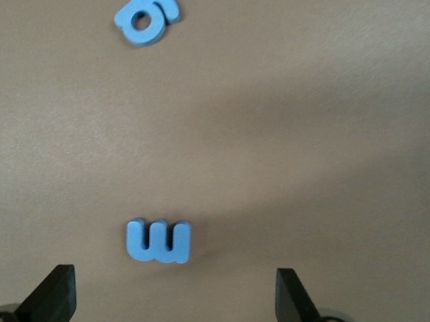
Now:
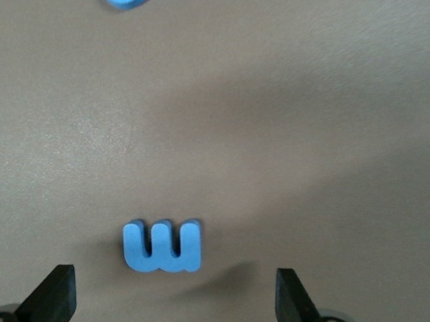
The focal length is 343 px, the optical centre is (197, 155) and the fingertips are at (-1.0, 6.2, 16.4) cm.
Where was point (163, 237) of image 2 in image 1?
[160, 234]
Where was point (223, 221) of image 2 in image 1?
[215, 220]
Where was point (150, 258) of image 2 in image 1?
[147, 250]
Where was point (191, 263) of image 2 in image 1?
[181, 256]
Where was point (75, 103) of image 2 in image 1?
[94, 119]
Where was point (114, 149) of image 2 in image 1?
[125, 158]
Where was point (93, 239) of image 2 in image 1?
[101, 232]
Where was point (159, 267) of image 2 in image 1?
[155, 258]
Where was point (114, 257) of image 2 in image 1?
[118, 247]
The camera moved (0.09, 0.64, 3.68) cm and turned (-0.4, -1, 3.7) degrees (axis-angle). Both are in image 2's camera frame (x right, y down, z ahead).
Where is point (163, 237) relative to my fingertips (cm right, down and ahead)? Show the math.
Match in image 1: (160, 234)
Lens distortion: small
Without the rotation = (160, 234) rotated by (0.4, 1, -3.7) degrees = (171, 233)
Parallax in x = 171 - 163 = 8 px, too small to triangulate
Depth: about 16.3 cm
Right of the camera = (x - centre x) * depth / focal length = (163 - 197) * 16.3 / 343 = -1.6 cm
Down from the camera = (y - centre y) * depth / focal length = (237 - 155) * 16.3 / 343 = 3.9 cm
From the fingertips = (right, down, depth) - fingertips = (-1.6, 3.9, 16.3) - (-1.0, 6.2, 16.4) = (-0.6, -2.3, -0.1) cm
Between the fingers? no
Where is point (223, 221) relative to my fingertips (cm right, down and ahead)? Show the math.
Match in image 1: (215, 220)
Lens distortion: small
Without the rotation = (215, 220) rotated by (0.4, 1, -3.7) degrees = (225, 216)
Parallax in y = 216 - 221 = -5 px, too small to triangulate
Depth: about 16.9 cm
Right of the camera = (x - centre x) * depth / focal length = (223 - 197) * 16.9 / 343 = 1.3 cm
Down from the camera = (y - centre y) * depth / focal length = (221 - 155) * 16.9 / 343 = 3.3 cm
From the fingertips = (right, down, depth) - fingertips = (1.3, 3.3, 16.9) - (-1.0, 6.2, 16.4) = (2.3, -2.9, 0.5) cm
Between the fingers? no
